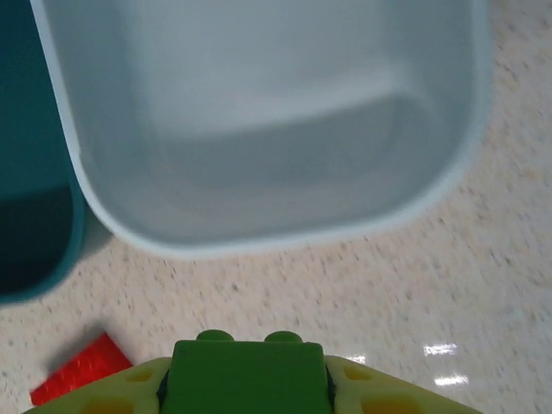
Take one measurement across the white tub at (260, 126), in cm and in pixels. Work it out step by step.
Physical size ≈ 16.0 cm
Opposite edges: (64, 129), (483, 129)
Apparent size = 483 - 64 = 419 px
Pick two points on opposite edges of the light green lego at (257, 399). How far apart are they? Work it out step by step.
Physical size ≈ 3.1 cm
Opposite edges: (162, 399), (331, 399)
Apparent size = 331 - 162 = 169 px
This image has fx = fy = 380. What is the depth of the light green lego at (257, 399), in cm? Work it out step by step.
Distance from the camera = focal length * physical size / apparent size = 380 * 3.1 / 169 = 7.0 cm
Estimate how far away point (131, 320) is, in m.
0.248
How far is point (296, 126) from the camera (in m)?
0.202
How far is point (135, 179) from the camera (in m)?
0.191
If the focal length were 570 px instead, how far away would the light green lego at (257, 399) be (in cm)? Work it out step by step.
Distance from the camera = focal length * physical size / apparent size = 570 * 3.1 / 169 = 10.5 cm
